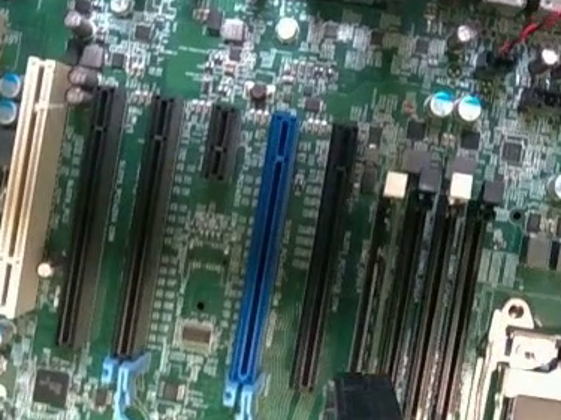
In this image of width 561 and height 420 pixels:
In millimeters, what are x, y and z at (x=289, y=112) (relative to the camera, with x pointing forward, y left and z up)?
(197, -3, 33)

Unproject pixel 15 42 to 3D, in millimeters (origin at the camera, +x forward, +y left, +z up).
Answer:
(208, 93, 59)

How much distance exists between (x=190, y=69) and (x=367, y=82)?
0.201 feet

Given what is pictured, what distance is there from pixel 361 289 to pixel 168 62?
0.338 ft

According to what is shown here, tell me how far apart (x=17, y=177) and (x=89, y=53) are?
0.048 m

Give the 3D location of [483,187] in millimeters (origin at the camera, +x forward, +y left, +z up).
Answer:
(180, -64, 7)

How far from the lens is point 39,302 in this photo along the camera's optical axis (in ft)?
0.701

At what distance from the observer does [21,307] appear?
20.4 cm

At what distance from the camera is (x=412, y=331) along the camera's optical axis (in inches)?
7.87

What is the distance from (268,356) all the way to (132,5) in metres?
0.131

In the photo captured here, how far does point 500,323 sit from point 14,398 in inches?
6.76

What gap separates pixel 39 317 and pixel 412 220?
0.441 ft

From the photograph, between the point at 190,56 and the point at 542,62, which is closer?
the point at 542,62

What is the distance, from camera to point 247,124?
20.4cm

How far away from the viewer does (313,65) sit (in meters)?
0.200

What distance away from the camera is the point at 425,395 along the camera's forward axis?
0.659ft

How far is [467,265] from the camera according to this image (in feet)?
0.643

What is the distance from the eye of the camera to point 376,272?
199mm

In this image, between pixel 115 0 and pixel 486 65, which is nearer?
pixel 486 65

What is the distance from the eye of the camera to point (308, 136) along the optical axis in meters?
0.202

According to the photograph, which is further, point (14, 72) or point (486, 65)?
point (14, 72)
